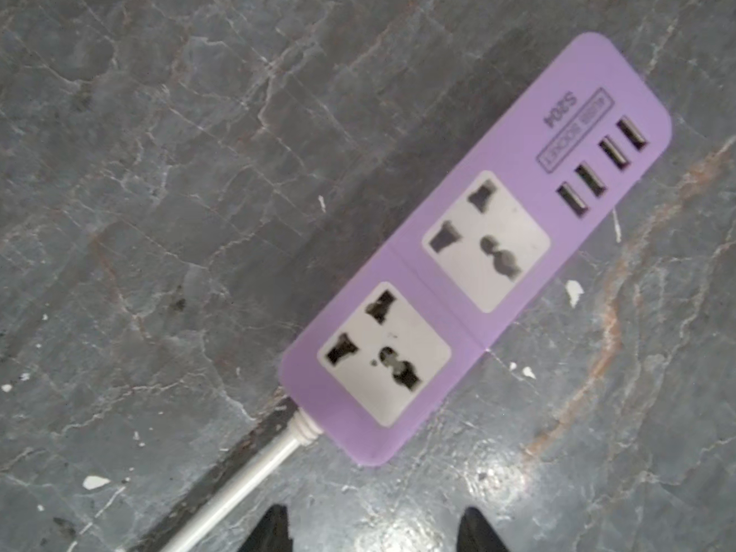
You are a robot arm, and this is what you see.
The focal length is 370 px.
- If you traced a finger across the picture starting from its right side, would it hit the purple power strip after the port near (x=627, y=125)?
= yes
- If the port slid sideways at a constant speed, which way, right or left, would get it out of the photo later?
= left
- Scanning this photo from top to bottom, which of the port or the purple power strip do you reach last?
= the purple power strip
